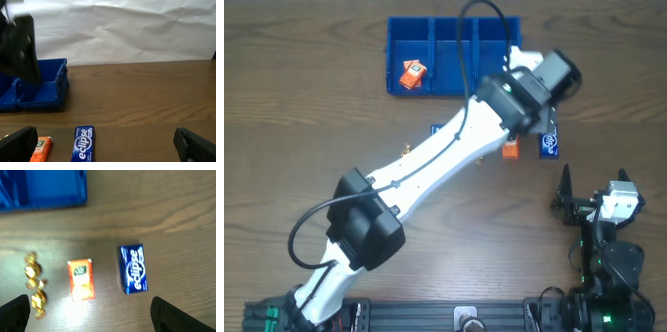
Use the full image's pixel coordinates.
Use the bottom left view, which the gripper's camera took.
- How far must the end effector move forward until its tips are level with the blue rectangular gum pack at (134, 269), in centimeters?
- 13.0 centimeters
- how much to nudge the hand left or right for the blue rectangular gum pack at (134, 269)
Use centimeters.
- right: 6.7 centimeters
